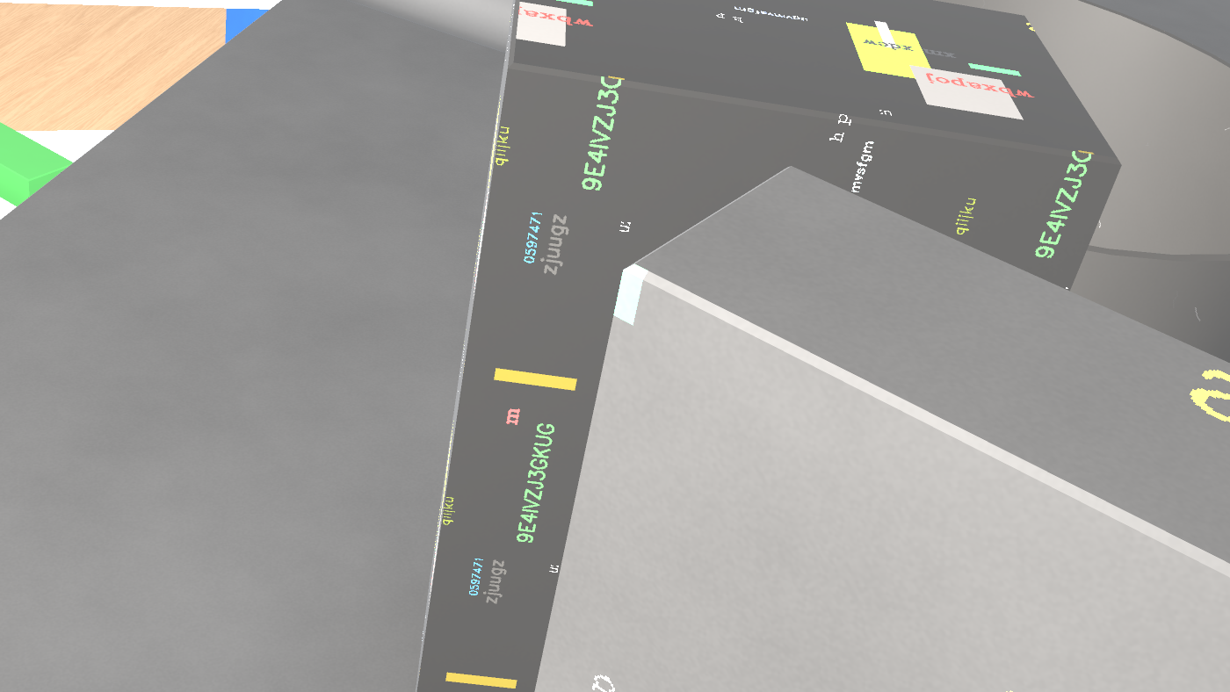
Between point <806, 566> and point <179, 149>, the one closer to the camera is point <806, 566>.
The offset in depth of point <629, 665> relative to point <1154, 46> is -316 millimetres.
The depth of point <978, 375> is 151 millimetres.
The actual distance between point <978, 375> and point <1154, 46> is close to 389 millimetres.
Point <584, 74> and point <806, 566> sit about 105 millimetres from each other.
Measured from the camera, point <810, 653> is 164 millimetres away.
